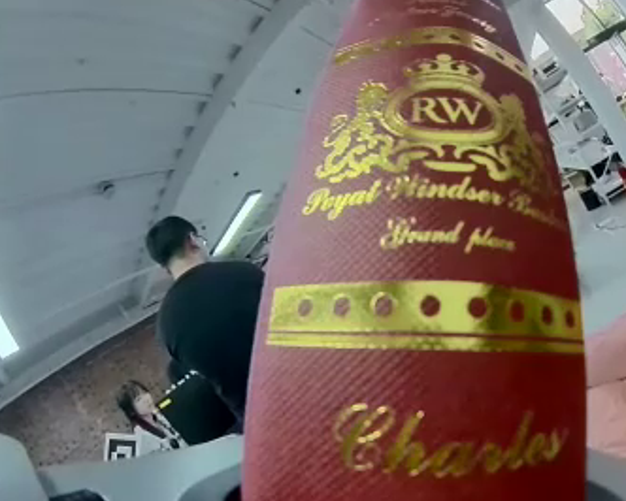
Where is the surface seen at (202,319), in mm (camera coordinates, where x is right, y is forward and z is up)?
(-369, 949, -215)

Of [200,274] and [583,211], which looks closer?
[200,274]

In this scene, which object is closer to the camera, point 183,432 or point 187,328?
point 187,328

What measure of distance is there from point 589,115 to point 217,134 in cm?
427.1

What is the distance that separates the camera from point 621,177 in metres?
2.136

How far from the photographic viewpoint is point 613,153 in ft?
7.310

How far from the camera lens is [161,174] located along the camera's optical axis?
257.1 cm

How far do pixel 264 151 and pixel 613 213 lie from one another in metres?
4.134

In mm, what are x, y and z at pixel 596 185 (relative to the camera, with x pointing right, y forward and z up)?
(3570, 2510, 1025)

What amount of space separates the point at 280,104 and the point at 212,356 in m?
2.461

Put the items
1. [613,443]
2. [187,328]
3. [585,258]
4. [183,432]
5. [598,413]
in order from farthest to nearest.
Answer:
[585,258] → [183,432] → [187,328] → [598,413] → [613,443]

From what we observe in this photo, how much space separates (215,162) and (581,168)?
450.7cm

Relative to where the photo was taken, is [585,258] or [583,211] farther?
[583,211]

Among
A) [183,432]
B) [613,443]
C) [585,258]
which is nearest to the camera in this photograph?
[613,443]

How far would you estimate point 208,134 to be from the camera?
2.227 metres

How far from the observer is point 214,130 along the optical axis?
218.5 cm

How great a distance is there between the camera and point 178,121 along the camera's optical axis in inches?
85.49

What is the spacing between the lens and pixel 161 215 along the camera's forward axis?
9.635ft

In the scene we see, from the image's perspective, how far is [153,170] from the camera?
97.13 inches

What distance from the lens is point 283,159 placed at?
12.237 ft

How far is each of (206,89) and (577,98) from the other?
4.126 m

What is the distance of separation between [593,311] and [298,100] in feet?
10.411

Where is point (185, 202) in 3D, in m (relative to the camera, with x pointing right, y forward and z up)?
(-1.229, 2.835, 0.466)
